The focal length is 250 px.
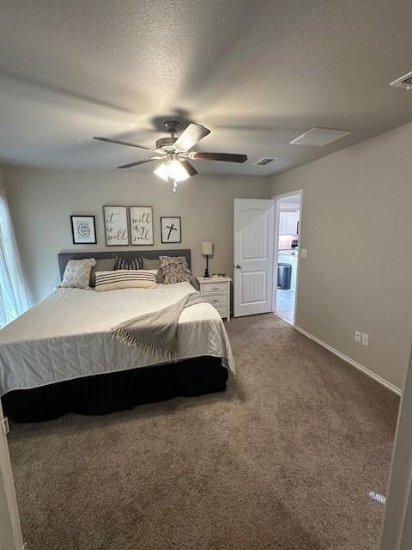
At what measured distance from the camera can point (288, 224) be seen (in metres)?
6.93

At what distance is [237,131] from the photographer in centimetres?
227

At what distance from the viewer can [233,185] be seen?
169 inches

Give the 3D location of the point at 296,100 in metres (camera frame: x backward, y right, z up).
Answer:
(-1.72, 0.63, 1.21)

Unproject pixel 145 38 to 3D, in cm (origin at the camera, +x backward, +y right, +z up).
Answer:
(-116, -28, 111)

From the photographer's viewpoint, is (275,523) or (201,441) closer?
(275,523)

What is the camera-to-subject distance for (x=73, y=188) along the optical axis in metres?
3.70

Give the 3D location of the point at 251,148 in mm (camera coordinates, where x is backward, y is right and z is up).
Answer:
(-2756, 503, 1412)

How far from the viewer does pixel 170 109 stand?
1.83 meters

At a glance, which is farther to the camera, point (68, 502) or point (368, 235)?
point (368, 235)

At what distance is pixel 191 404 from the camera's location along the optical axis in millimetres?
2217

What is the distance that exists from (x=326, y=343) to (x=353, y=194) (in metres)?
1.85

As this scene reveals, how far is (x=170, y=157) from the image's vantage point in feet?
7.14

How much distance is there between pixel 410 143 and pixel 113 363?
316 cm

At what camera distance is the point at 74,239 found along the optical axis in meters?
3.80

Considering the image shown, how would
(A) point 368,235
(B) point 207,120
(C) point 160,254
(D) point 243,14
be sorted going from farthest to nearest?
(C) point 160,254, (A) point 368,235, (B) point 207,120, (D) point 243,14

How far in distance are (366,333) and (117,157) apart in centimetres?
353

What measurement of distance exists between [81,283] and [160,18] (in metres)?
3.10

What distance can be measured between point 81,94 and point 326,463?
2.92m

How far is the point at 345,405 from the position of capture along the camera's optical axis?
218 cm

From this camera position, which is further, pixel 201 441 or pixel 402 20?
pixel 201 441

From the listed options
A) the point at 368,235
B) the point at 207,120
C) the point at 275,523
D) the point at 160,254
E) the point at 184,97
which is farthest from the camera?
the point at 160,254

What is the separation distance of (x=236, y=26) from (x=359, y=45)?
62 cm
